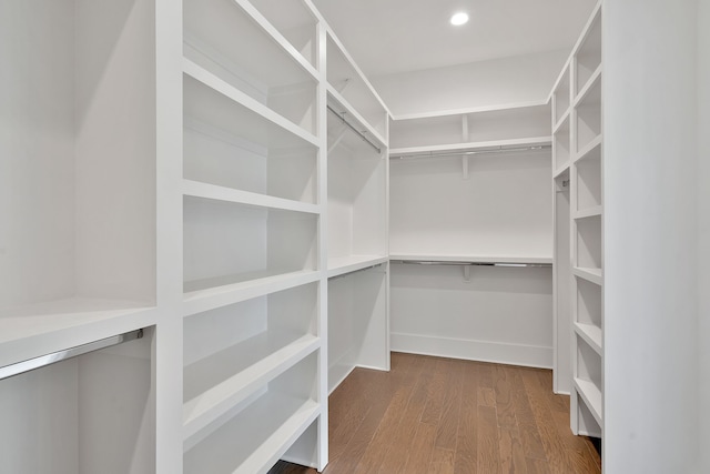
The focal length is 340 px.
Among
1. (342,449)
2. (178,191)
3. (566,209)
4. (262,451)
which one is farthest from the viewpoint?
(566,209)

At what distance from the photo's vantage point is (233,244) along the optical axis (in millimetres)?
1605

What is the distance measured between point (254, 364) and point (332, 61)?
5.64ft

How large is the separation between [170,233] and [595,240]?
209cm

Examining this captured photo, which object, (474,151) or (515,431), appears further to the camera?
(474,151)

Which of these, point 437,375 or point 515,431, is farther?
point 437,375

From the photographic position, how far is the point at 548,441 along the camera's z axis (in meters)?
1.83

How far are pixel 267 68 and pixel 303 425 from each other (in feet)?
5.17

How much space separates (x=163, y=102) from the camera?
82 cm

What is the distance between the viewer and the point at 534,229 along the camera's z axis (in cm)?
288

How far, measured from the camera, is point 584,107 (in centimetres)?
187

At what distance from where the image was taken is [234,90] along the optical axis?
108 cm

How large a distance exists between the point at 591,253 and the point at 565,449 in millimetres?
1041

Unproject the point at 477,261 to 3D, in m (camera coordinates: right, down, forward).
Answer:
(0.99, 0.20, 2.74)

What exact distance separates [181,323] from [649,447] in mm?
1824

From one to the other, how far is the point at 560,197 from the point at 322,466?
2.20 metres

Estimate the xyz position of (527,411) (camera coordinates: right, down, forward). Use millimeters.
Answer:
(1086, 1097, 2141)

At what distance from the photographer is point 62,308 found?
773 mm

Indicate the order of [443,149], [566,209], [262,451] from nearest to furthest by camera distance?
1. [262,451]
2. [566,209]
3. [443,149]

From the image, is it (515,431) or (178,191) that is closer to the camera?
(178,191)

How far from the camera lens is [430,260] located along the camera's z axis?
2.83 m

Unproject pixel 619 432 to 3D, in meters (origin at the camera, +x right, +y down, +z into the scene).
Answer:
(1.09, 0.80, 1.40)

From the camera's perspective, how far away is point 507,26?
96.5 inches
